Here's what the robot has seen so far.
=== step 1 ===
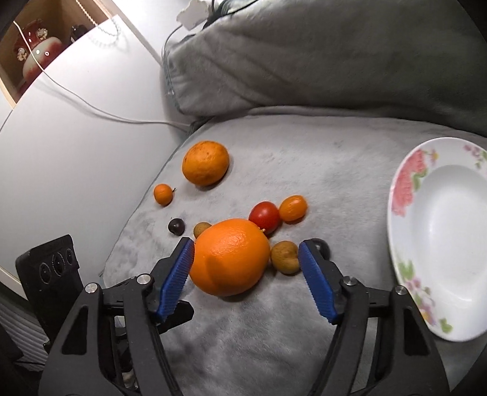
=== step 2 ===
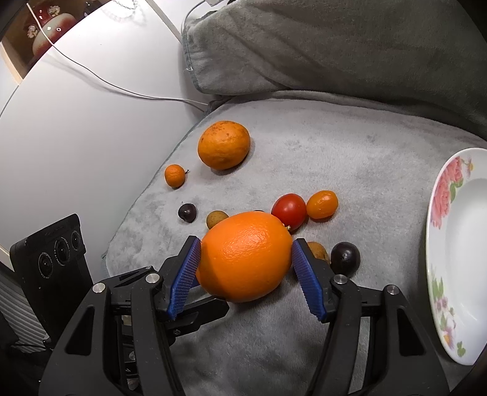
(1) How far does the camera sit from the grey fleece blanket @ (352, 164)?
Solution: 16.9 cm
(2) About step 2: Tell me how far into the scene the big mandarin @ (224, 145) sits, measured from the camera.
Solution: 22.6 cm
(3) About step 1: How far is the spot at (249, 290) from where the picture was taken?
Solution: 16.4 cm
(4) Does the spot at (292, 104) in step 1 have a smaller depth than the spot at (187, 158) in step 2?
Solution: yes
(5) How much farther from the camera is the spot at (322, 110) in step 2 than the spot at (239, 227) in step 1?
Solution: 8.2 cm
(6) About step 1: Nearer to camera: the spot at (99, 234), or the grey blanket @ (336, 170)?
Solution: the grey blanket @ (336, 170)
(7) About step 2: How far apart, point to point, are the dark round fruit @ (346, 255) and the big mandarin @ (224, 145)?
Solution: 17.9 cm
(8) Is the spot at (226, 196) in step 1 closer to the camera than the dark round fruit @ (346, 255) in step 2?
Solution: no
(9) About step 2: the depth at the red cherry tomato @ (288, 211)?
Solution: 15.5 cm
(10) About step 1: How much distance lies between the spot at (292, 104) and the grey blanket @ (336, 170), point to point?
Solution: 15.8 cm
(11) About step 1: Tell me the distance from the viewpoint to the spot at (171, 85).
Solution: 33.6 cm
